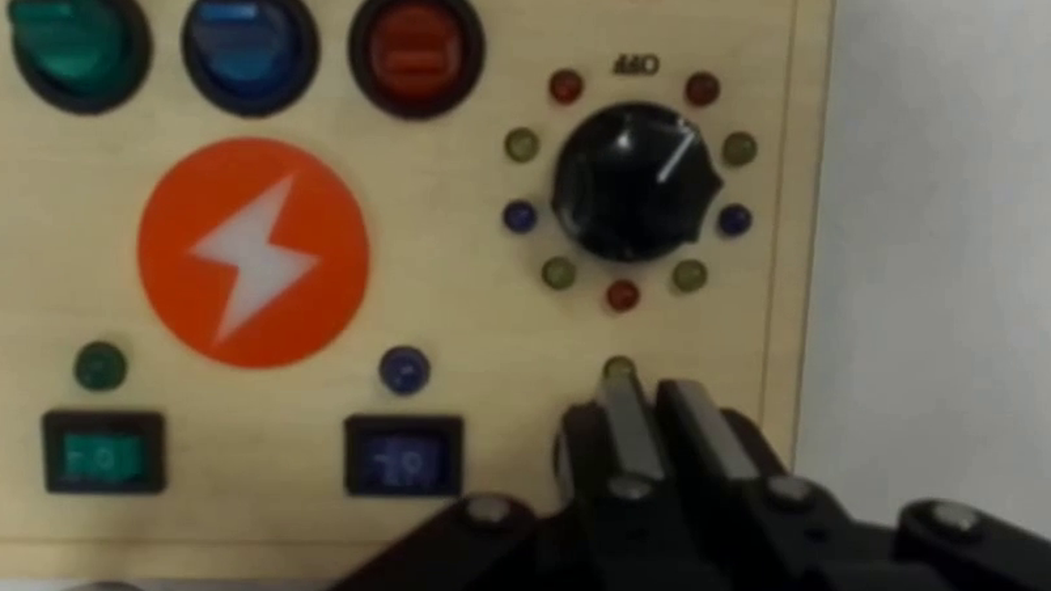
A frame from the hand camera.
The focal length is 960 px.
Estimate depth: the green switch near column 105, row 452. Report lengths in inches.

roughly 6.7 inches

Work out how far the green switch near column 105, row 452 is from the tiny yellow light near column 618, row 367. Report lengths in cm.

roughly 9.2 centimeters

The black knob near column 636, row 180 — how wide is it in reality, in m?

roughly 0.025 meters

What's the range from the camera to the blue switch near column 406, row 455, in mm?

roughly 171 millimeters

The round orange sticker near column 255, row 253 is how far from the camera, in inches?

roughly 6.5 inches

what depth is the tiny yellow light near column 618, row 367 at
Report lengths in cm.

roughly 16.8 centimeters

